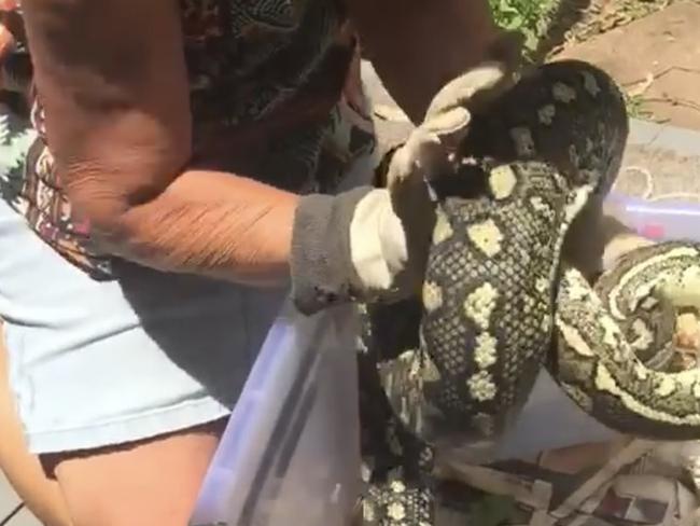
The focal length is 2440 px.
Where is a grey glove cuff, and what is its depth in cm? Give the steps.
Pixel: (324, 251)
Edges: (316, 312), (331, 195)
Apparent size = √((331 − 316)² + (312 − 195)²) = 118 px
True size ≈ 9.0 cm
Distance from the camera = focal length × true size ÷ apparent size = 2440 × 9.0 ÷ 118 = 186.1 cm
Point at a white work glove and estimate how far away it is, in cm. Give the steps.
Pixel: (388, 215)
Edges: (306, 312), (502, 61)
Apparent size = √((502 − 306)² + (312 − 61)²) = 318 px
True size ≈ 24.2 cm
Distance from the camera = focal length × true size ÷ apparent size = 2440 × 24.2 ÷ 318 = 185.7 cm
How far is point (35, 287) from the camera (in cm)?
217.9
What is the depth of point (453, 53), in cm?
216.2
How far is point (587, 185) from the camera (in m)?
1.905
